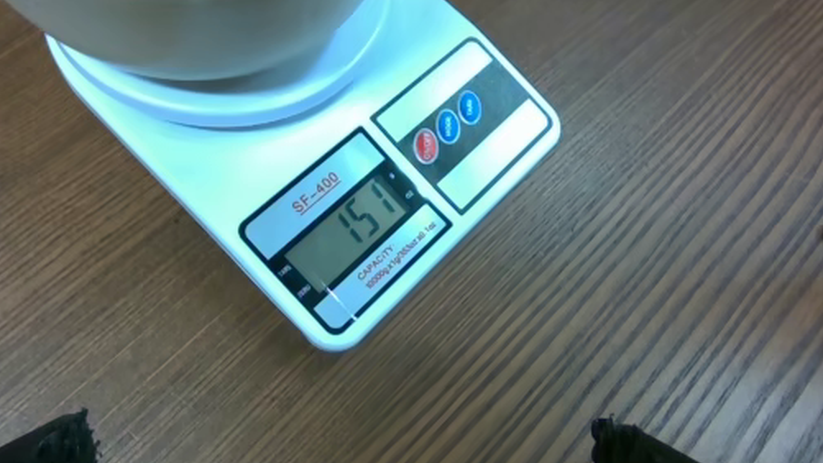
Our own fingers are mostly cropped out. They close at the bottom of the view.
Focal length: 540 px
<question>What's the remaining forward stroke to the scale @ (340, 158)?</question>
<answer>Roughly 139 millimeters ahead of the tips.</answer>
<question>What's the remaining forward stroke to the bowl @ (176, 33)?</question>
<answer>Roughly 87 millimeters ahead of the tips.</answer>
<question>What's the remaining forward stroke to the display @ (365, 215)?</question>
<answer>Roughly 127 millimeters ahead of the tips.</answer>
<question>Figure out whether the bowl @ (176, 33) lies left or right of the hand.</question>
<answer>It's left for the bowl @ (176, 33).</answer>
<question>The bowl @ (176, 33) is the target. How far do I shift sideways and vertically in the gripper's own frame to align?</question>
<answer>It's 48 millimeters left and 64 millimeters up in the gripper's frame.</answer>
